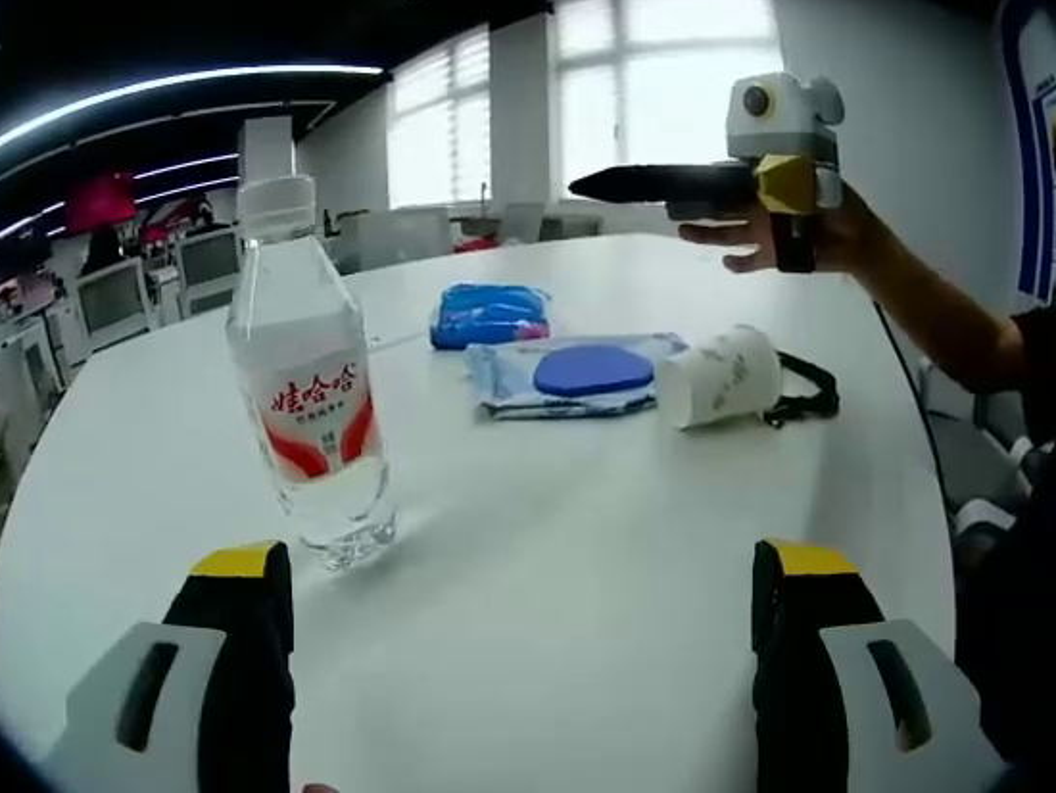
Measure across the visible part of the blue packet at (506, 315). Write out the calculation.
Physical size ≈ 13.2 cm
Edges: (434, 315), (548, 315)
Size in the image = 548 - 434 = 114 px
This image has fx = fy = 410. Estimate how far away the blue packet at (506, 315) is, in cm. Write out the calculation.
Distance = focal length · physical size / size in the image = 410 · 13.2 / 114 = 47.5 cm
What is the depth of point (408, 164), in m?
3.890
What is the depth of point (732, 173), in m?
0.225
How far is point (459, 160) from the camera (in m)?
3.402
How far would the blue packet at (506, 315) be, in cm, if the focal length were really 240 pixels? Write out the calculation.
Distance = focal length · physical size / size in the image = 240 · 13.2 / 114 = 27.8 cm
